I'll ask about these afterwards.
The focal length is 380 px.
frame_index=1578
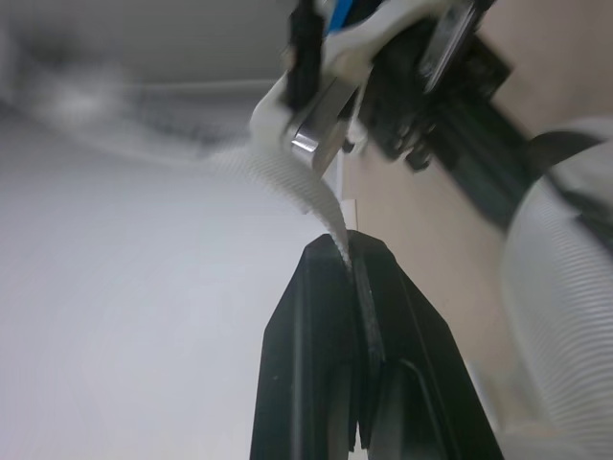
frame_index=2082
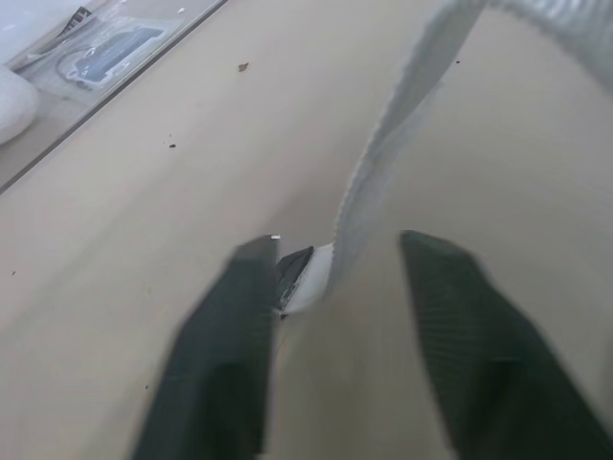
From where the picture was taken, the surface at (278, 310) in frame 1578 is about 66 mm away.
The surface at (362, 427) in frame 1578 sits 65 mm from the camera.
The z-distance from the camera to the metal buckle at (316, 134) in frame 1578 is 123 mm.
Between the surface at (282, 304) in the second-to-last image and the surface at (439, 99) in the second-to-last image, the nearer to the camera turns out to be the surface at (282, 304) in the second-to-last image.
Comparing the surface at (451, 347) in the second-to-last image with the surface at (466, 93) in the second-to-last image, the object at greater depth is the surface at (466, 93) in the second-to-last image.
